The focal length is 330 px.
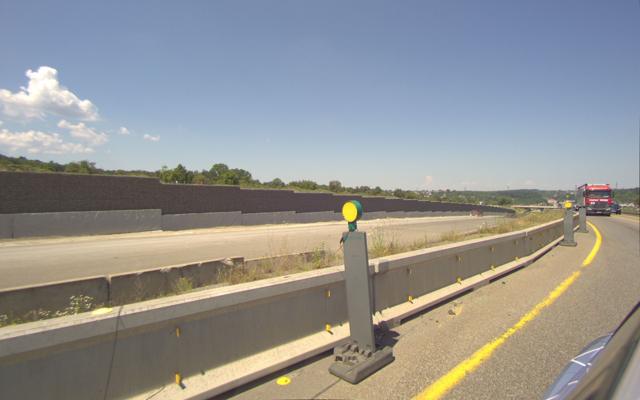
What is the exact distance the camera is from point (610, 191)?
40.8 m

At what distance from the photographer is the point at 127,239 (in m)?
24.0

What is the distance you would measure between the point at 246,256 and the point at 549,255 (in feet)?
39.5

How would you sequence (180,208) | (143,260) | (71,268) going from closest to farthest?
(71,268), (143,260), (180,208)

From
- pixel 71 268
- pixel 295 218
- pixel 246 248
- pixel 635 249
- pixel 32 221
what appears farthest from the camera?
pixel 295 218

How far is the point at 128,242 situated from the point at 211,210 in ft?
51.1

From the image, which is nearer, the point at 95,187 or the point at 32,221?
the point at 32,221

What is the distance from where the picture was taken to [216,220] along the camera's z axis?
37.5 m

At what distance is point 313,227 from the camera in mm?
37271

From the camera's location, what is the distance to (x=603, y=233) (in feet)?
49.7

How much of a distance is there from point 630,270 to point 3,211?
3364cm

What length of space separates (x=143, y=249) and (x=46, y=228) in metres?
13.5

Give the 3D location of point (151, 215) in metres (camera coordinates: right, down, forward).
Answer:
(-15.78, 1.78, 31.88)

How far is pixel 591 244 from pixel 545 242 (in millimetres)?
2985

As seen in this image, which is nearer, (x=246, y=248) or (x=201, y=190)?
(x=246, y=248)

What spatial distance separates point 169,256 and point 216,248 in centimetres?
339

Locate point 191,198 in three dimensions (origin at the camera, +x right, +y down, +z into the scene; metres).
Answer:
(-13.30, 0.23, 35.53)

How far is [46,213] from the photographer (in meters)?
25.5

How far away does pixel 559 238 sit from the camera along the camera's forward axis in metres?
11.8

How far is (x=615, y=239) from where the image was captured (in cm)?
1279

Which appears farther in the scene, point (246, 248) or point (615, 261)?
point (246, 248)

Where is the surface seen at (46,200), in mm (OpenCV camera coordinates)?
(-20937, 353, 25706)

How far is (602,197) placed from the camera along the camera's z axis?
40341 millimetres
